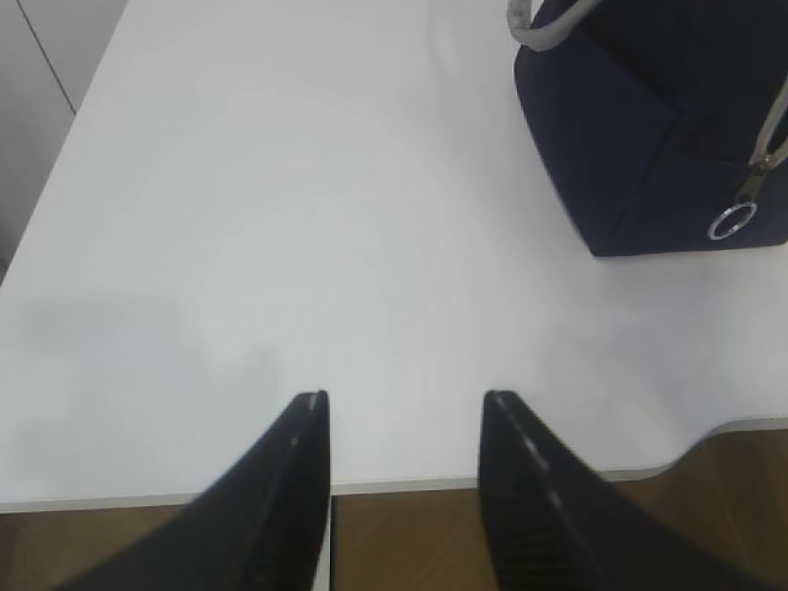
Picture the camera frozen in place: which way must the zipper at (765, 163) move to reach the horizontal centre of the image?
left
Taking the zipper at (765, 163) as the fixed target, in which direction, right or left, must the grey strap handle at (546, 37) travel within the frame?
right
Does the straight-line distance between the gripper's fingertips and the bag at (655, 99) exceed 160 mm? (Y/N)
Y
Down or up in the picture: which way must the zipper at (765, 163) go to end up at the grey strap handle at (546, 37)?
up
